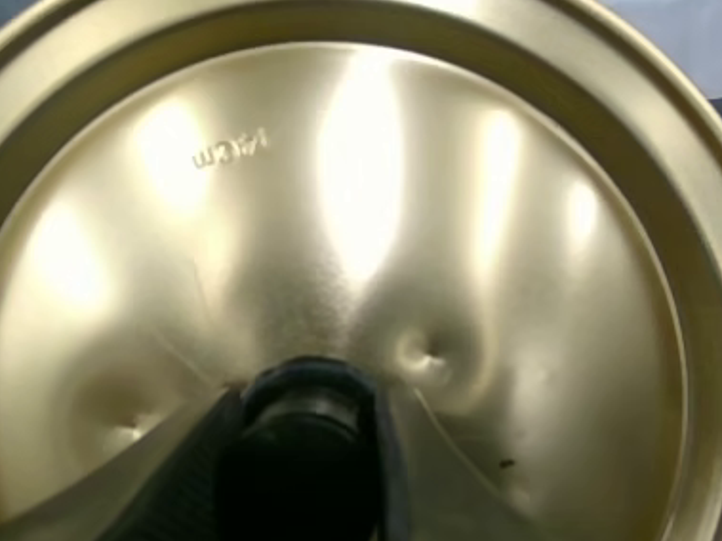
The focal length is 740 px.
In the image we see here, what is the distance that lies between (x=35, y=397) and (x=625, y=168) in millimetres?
131

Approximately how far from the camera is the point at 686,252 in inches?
5.82

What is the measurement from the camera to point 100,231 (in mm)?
155

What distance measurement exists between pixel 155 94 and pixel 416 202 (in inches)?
2.33

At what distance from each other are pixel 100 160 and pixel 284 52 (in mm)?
45

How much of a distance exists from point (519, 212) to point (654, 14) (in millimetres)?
414

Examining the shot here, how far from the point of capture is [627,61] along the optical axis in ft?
0.475

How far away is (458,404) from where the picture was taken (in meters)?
0.153

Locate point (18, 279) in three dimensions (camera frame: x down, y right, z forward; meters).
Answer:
(0.002, -0.071, 0.157)

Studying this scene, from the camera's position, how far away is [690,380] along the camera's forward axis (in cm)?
15.3

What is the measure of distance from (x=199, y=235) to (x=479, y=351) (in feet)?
0.204

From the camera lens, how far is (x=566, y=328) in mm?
153

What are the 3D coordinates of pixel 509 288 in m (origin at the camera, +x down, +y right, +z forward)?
(0.004, 0.031, 0.152)

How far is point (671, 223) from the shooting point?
14.8cm

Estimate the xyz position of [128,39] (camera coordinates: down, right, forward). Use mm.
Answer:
(-47, -47, 148)

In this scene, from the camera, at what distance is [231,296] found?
0.153 meters

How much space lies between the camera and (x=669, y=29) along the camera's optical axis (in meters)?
0.498

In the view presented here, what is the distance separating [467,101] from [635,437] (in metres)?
0.078
